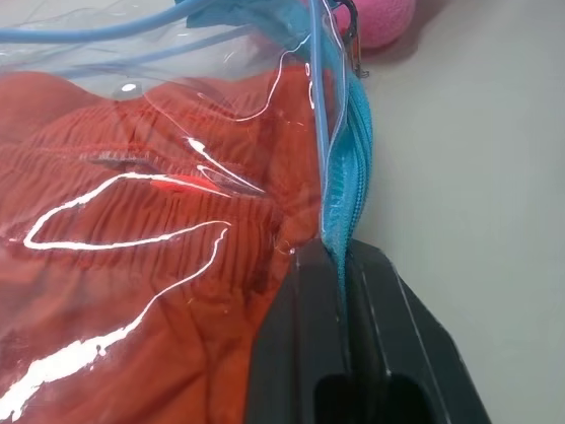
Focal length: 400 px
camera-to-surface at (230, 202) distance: 4.4 inches
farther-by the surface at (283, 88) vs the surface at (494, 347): 1.7 inches
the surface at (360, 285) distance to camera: 2.8 inches
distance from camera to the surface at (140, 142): 5.3 inches
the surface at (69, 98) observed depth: 6.5 inches
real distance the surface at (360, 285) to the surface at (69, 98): 6.0 inches
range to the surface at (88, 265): 4.2 inches
